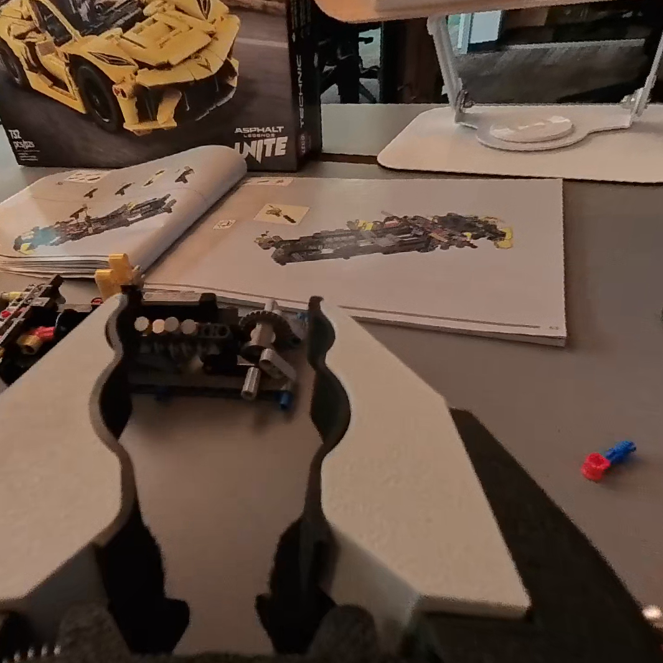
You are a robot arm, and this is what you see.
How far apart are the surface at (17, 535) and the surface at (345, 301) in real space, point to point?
0.26 m

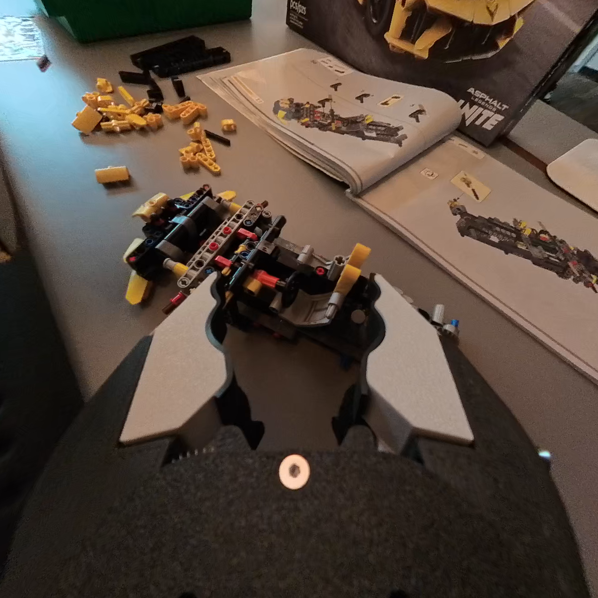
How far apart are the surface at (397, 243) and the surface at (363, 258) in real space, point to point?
0.11 m

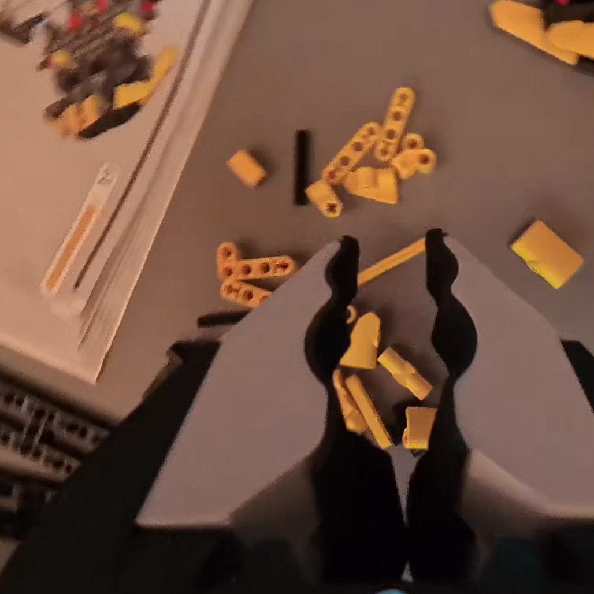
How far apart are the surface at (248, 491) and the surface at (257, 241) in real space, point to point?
0.15 m

